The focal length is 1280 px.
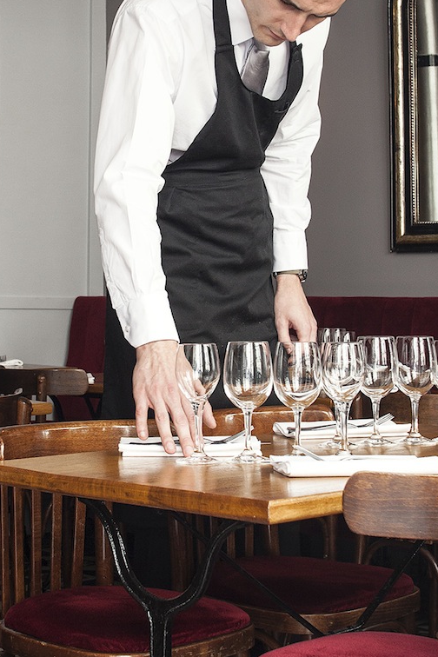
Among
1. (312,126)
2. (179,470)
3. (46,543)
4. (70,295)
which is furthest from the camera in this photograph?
(70,295)

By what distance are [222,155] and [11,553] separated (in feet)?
2.90

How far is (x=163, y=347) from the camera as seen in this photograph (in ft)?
6.76

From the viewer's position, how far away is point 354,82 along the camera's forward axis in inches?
215

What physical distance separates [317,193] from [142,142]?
3.39 metres

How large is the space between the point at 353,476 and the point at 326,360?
543 millimetres

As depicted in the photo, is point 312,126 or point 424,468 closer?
point 424,468

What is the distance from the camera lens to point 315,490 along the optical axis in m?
1.72

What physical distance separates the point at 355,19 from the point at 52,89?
68.9 inches

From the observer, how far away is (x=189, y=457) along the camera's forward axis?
2028 millimetres

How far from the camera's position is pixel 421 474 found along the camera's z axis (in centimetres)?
166

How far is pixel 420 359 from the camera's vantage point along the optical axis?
236 centimetres

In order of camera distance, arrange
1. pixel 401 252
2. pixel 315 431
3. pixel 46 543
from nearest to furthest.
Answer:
1. pixel 315 431
2. pixel 46 543
3. pixel 401 252

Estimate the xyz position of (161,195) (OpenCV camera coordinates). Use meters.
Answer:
(-0.12, -0.27, 2.54)

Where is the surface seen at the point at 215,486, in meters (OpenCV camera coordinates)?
(-0.01, 0.21, 1.74)

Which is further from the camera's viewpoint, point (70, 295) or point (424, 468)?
point (70, 295)

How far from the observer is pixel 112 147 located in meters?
2.31

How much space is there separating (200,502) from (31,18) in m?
5.08

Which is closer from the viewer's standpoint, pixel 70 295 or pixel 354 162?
pixel 354 162

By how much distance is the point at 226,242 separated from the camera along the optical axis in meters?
2.58

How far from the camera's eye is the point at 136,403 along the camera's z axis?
7.08 feet

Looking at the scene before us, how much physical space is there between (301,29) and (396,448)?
2.68ft

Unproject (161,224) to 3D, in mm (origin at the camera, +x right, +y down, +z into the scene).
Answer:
(-115, -206, 2529)
